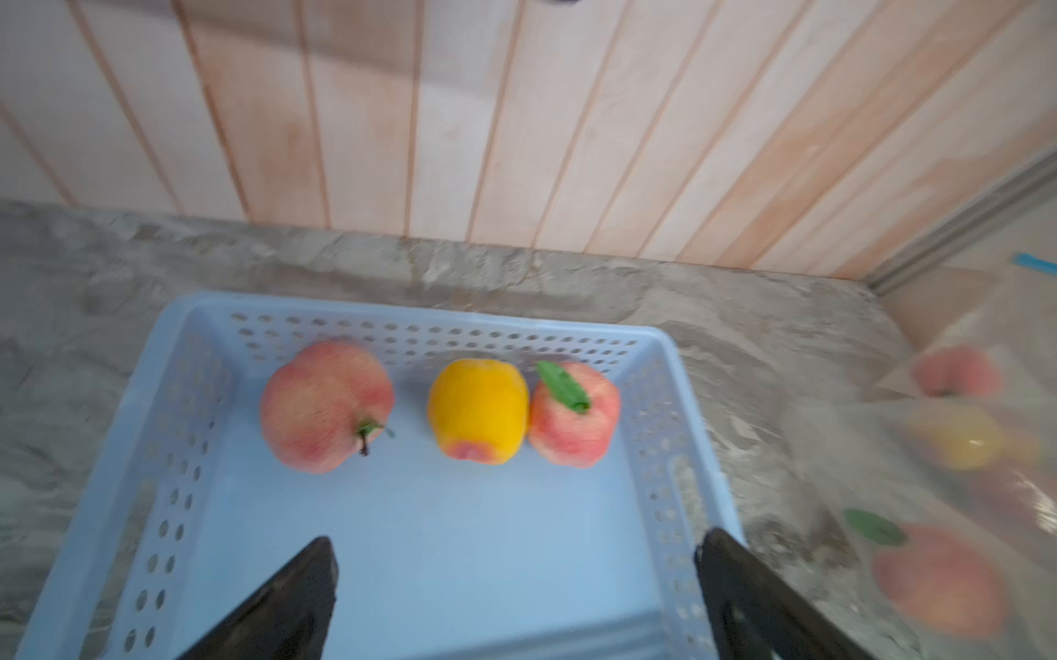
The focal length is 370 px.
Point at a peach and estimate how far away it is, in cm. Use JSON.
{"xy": [328, 397], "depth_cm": 21.6}
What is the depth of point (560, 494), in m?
0.296
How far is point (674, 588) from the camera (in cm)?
27.1
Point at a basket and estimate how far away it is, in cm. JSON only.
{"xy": [526, 557], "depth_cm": 26.6}
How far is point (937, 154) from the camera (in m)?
0.420
